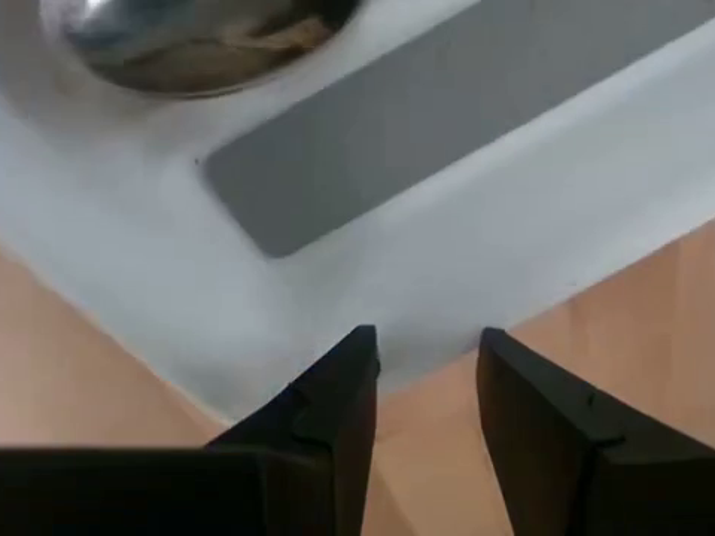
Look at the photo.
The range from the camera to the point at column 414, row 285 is 14.0 cm.
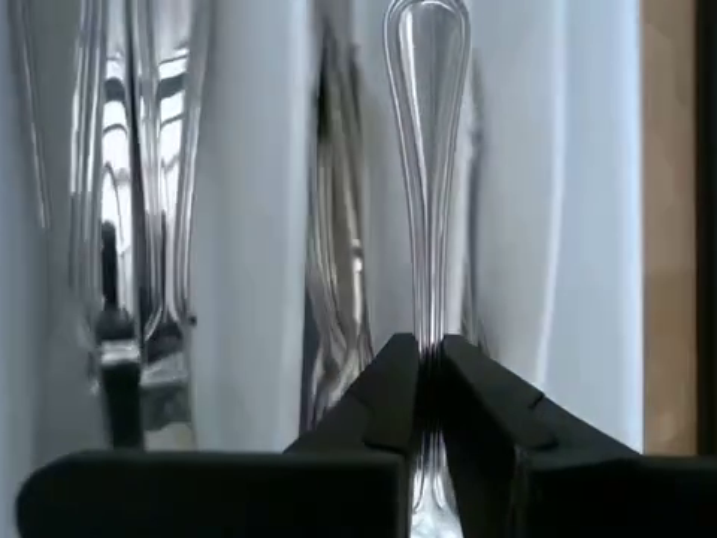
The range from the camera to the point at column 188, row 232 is 12.6 cm.
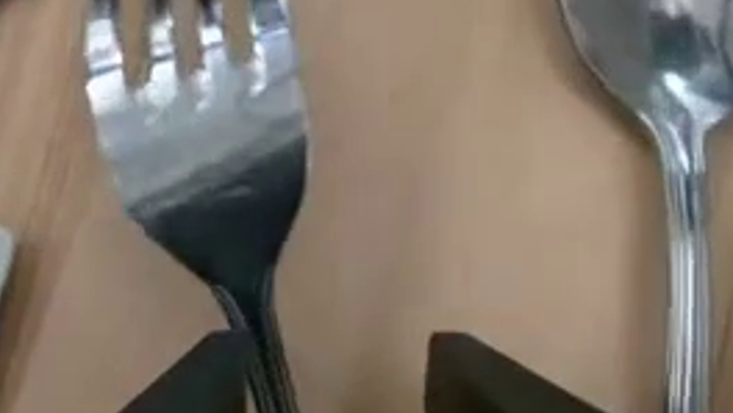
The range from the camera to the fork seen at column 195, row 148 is 12.2 cm.
